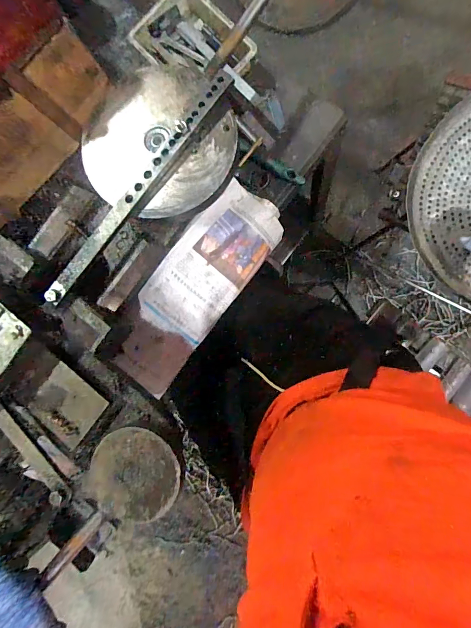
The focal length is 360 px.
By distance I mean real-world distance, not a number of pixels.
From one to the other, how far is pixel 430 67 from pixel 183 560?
2.030m

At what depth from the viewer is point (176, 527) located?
129.1 centimetres

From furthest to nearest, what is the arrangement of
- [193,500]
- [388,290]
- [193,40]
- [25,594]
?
[193,500] → [388,290] → [193,40] → [25,594]

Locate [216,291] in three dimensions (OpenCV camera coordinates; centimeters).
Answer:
(-2.8, -3.5, 54.8)

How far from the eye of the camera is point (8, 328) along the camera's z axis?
0.387 meters

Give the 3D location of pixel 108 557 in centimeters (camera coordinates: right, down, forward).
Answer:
(-43.9, 84.0, 134.2)

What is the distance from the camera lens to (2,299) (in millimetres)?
415

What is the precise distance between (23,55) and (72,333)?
0.337 meters

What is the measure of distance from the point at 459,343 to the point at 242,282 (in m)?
0.929

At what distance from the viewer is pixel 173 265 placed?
0.530 m

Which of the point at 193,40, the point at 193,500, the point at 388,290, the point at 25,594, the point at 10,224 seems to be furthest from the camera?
the point at 193,500

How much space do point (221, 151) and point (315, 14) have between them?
128.2 cm

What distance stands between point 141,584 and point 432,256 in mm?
1419

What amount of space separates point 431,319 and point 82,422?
107.7cm

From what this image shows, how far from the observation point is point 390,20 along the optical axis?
1.282m

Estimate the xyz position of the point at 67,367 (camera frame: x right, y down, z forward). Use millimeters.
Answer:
(-190, 59, 427)

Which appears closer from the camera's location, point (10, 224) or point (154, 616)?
point (10, 224)

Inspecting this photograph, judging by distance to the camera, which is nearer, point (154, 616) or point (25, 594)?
point (25, 594)

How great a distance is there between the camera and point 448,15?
49.22 inches

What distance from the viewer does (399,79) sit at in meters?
1.373

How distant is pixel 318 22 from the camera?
127.9cm

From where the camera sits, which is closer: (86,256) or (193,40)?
(86,256)

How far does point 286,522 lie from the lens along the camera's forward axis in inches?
11.77
